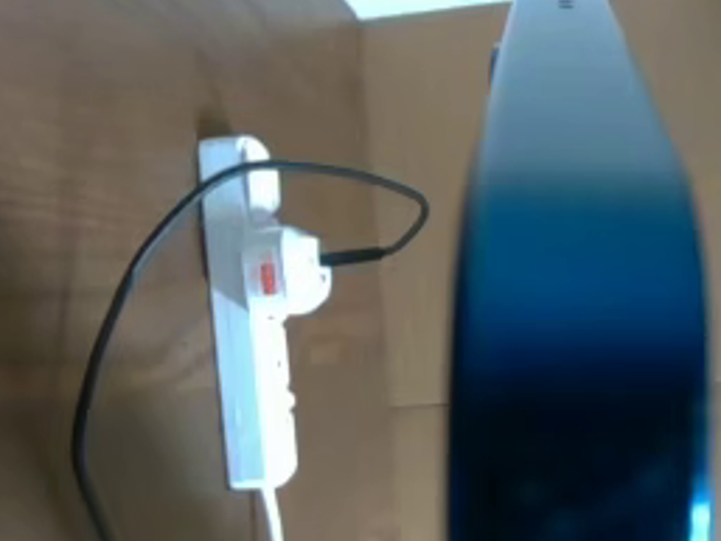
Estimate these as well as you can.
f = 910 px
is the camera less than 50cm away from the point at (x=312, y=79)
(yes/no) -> No.
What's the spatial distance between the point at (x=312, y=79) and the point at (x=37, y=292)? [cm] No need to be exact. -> 47cm.
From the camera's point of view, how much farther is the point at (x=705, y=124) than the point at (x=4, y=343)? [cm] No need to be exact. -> 53cm.
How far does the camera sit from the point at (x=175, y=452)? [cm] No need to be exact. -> 50cm.
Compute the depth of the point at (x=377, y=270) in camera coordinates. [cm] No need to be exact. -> 100cm.
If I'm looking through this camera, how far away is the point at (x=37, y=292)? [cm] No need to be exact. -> 40cm.
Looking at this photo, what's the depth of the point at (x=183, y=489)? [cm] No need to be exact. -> 50cm.
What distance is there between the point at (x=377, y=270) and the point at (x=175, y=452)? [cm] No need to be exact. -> 52cm.
